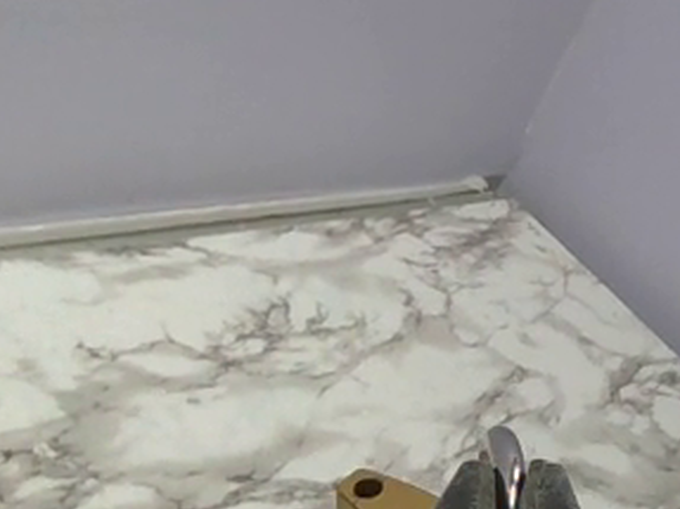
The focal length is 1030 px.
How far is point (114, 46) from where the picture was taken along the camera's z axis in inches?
26.08

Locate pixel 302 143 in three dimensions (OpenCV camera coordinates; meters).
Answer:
(-0.024, -0.083, 0.810)

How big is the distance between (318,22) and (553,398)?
311 millimetres

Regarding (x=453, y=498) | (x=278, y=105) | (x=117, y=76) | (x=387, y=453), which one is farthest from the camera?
(x=278, y=105)

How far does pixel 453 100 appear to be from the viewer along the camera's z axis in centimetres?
88.3

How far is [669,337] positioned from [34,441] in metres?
0.54

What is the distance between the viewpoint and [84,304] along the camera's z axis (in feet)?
2.15

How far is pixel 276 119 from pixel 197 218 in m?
0.09

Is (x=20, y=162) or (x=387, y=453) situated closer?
(x=387, y=453)

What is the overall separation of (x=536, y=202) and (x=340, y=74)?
0.29 metres

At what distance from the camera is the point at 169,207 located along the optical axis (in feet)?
2.51

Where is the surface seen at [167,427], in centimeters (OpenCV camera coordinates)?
(-9.3, 9.7, 59.6)

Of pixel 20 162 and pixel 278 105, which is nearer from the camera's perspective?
pixel 20 162

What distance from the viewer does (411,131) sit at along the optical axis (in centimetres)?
87.4

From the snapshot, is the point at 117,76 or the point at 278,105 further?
the point at 278,105

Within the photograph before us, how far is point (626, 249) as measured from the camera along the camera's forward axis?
35.80 inches

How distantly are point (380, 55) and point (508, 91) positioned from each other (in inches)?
6.68

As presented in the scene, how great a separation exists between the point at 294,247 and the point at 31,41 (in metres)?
0.23

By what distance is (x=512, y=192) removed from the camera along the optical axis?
100.7 cm

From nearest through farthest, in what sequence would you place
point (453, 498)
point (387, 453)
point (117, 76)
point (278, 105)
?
point (453, 498) → point (387, 453) → point (117, 76) → point (278, 105)

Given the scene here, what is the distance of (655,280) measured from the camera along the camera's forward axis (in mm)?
888

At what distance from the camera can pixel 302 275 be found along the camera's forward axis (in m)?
0.75

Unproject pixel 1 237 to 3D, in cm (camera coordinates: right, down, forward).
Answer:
(-19.9, -0.8, 68.0)
